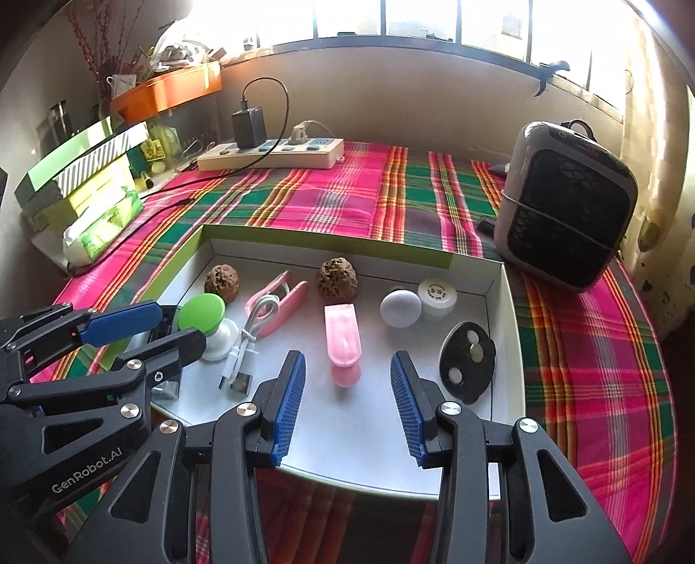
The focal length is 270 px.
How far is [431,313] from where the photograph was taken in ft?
0.531

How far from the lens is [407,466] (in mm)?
115

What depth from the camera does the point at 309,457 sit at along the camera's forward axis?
0.394 ft

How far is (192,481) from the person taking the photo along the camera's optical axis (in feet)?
0.179

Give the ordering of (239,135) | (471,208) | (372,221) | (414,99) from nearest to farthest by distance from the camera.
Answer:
(372,221) < (471,208) < (239,135) < (414,99)

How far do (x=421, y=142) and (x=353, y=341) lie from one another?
0.475 metres

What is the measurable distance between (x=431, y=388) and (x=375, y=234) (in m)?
0.176

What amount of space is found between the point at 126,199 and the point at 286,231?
30.2 cm

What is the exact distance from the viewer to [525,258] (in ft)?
0.626

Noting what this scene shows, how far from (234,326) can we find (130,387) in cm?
10.3

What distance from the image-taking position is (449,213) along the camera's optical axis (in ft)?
0.886

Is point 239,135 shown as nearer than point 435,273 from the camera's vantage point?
No

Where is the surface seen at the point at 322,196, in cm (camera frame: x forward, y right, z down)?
(28.7, -2.6, -10.6)

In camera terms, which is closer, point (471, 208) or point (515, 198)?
point (515, 198)

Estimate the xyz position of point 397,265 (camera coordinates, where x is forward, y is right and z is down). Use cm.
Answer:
(18.2, 3.6, -1.8)

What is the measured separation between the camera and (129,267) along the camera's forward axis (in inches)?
9.02

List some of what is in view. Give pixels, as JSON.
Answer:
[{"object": "barred window", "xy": [390, 21]}]

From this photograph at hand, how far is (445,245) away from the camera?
9.10 inches
